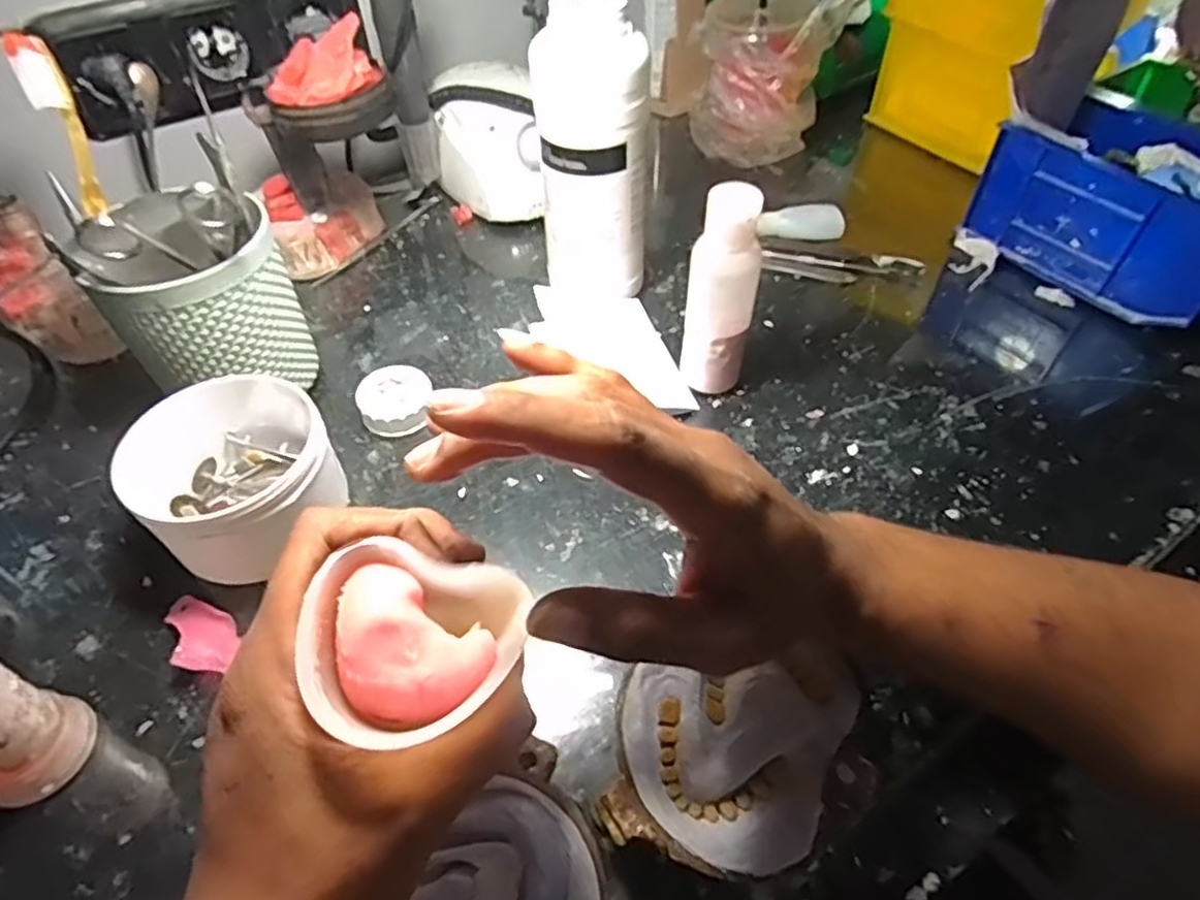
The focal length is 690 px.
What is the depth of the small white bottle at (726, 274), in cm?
39.1
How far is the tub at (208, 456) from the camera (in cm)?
35.0
